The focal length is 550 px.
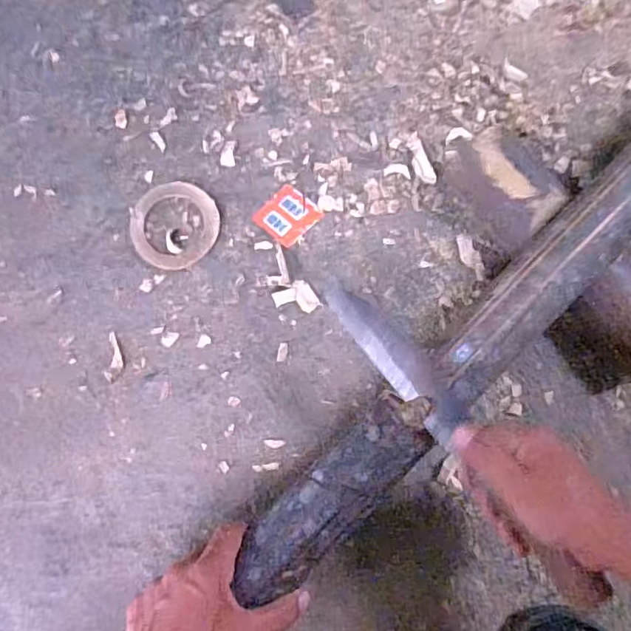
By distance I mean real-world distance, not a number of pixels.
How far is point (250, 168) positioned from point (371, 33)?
21.3 cm

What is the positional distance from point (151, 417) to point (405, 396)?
251 mm

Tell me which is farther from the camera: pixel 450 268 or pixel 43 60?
pixel 43 60

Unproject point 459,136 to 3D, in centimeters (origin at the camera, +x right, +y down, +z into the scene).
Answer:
(15.6, -19.4, 59.5)

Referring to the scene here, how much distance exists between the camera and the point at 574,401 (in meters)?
0.531

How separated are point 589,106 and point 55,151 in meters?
0.592

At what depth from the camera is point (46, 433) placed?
539 millimetres

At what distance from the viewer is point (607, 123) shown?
1.971 feet

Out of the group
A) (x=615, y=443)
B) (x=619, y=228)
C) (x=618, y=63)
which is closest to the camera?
(x=619, y=228)

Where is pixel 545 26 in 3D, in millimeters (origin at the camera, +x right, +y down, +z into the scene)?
(264, -331, 629)

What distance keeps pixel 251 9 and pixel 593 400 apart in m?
0.568

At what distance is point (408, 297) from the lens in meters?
0.561

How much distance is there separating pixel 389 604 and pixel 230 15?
0.650 metres

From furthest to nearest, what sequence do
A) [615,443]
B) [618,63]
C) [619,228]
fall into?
[618,63], [615,443], [619,228]

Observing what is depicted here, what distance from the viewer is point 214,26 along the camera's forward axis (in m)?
0.637

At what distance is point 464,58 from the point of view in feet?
2.027

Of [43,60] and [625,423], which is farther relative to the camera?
[43,60]

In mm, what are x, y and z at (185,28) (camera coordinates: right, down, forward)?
(-150, -332, 635)

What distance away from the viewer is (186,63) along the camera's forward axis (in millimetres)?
624

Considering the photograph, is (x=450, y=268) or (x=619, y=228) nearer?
(x=619, y=228)

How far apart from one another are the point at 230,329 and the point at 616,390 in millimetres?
386

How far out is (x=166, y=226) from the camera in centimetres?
58.0

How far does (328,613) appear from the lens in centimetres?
49.6
